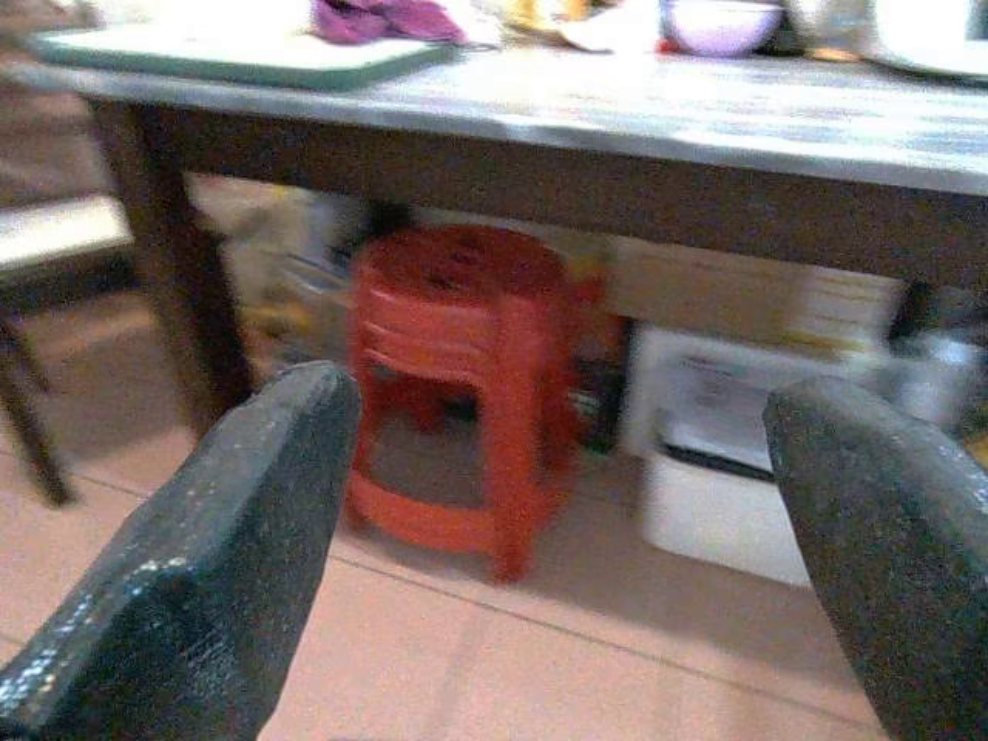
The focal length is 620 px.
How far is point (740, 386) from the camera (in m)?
0.91
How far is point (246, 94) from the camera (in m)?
0.53
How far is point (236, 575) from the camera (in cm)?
6.3
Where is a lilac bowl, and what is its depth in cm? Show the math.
Location: (704, 27)
Edge pixels: (667, 28), (775, 28)
Size in pixels = 775 - 667 = 108 px
Actual size ≈ 13.8 cm
Depth = focal length · actual size / size in pixels = 620 · 13.8 / 108 = 79.2 cm
